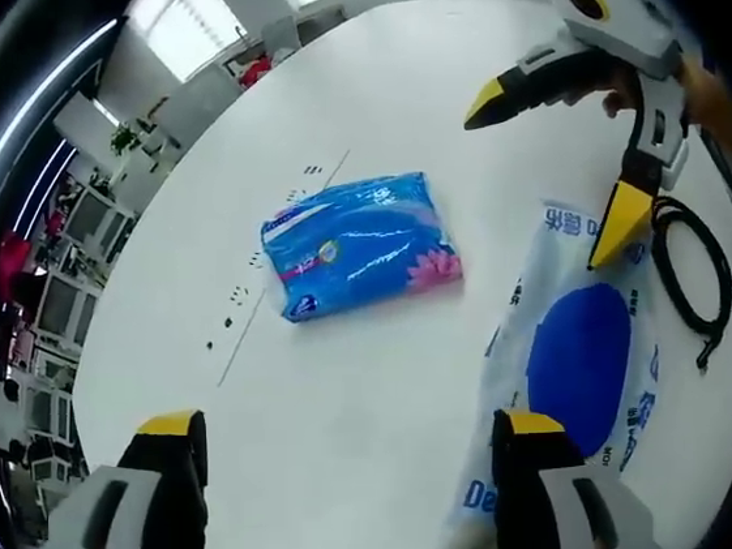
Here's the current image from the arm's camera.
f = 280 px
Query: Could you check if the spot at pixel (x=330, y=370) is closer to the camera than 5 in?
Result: no
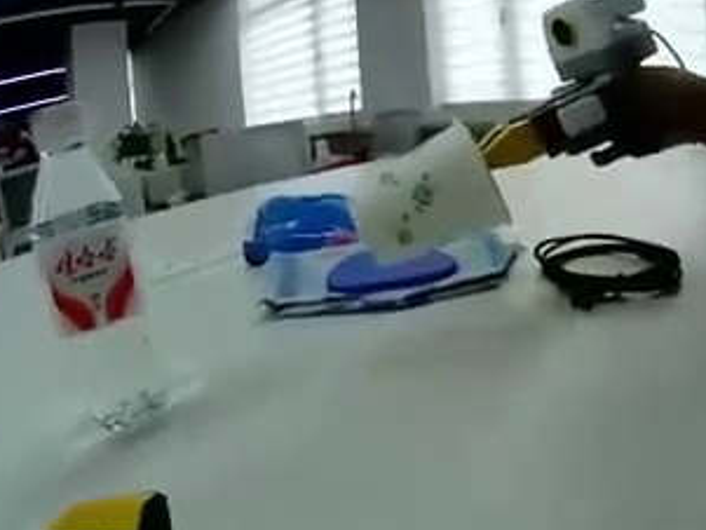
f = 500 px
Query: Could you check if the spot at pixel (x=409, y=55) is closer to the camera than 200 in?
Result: yes
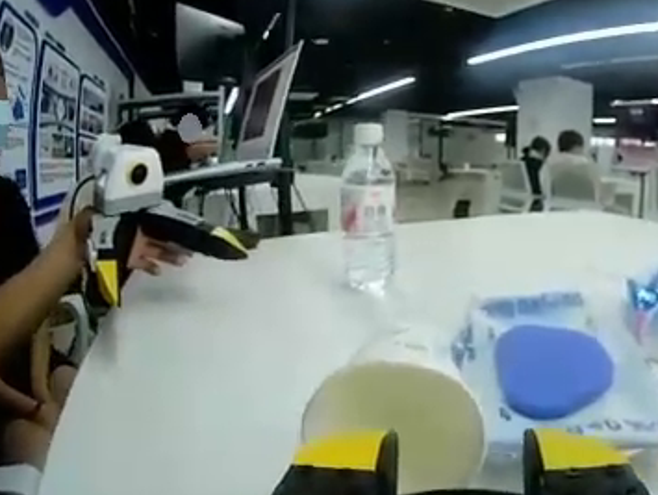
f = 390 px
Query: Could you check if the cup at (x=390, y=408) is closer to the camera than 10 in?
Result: yes
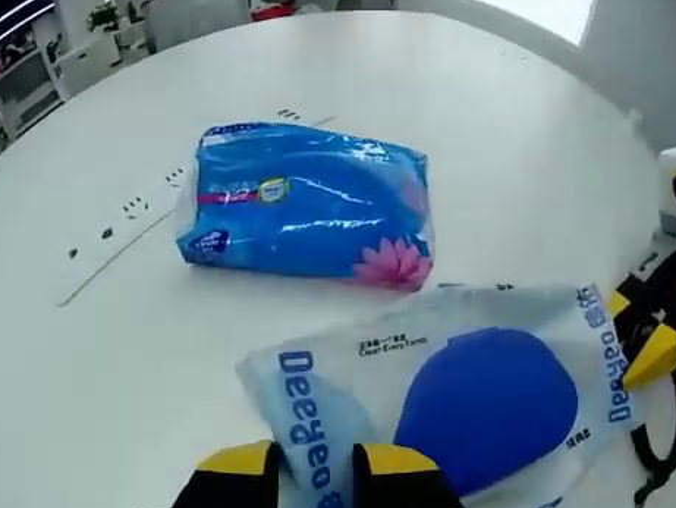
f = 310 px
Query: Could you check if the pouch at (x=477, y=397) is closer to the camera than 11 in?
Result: yes
